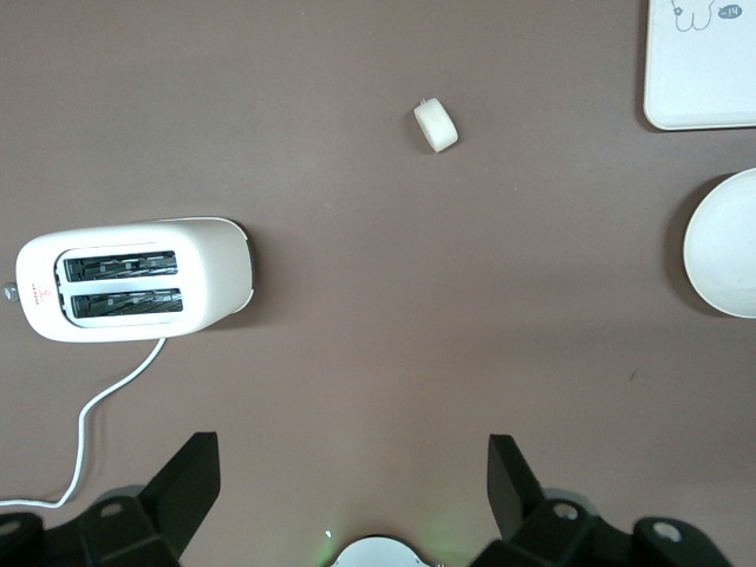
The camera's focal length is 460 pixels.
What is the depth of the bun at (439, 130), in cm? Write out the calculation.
True size ≈ 6.7 cm
Edges: (423, 101), (449, 147)
Apparent size = √((449 - 423)² + (147 - 101)²) = 53 px
Distance from the camera = focal length × true size / apparent size = 460 × 6.7 / 53 = 58.2 cm
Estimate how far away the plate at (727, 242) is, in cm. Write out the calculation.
True size ≈ 16.6 cm
Edges: (719, 184), (719, 310)
Apparent size = 310 - 184 = 126 px
Distance from the camera = focal length × true size / apparent size = 460 × 16.6 / 126 = 60.6 cm
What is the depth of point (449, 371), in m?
0.661
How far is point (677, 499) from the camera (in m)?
0.677
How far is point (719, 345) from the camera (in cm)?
63.8
